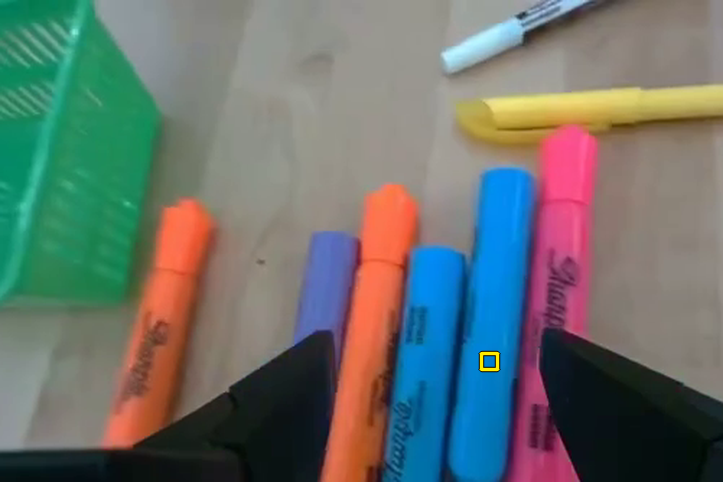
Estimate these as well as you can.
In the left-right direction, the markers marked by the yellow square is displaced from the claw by 1.8 cm to the right.
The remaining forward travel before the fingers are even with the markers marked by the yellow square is 1.7 cm.
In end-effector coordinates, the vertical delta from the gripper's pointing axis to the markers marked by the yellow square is 1.5 cm down.
